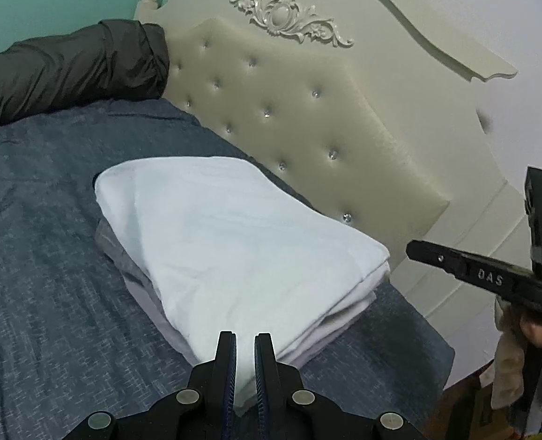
What's the spatial distance between pixel column 92, row 337 and pixel column 421, row 377, in centimetres? Leave out the unit.
52.0
what depth is pixel column 92, row 337 at
Give it in centimetres. Leave out the unit.
29.4
What distance is pixel column 351, row 169 from the camera at, in centimetres? Leave out the unit.
58.5
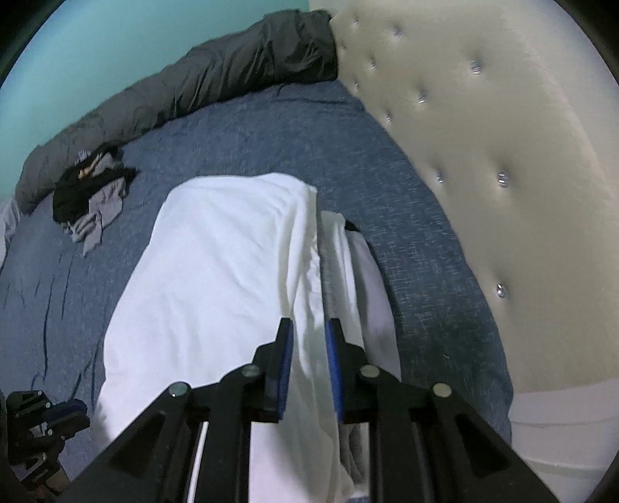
What's the spatial distance between pixel column 184, row 375 and pixel column 139, row 254, in centimetres? Leave out the unit.
37.9
what depth is pixel column 160, row 220 at
Give it in centimetres. Leave out the unit.
26.2
What distance is pixel column 184, row 375 from the camera at, in centimetres? Leave out the unit.
13.9
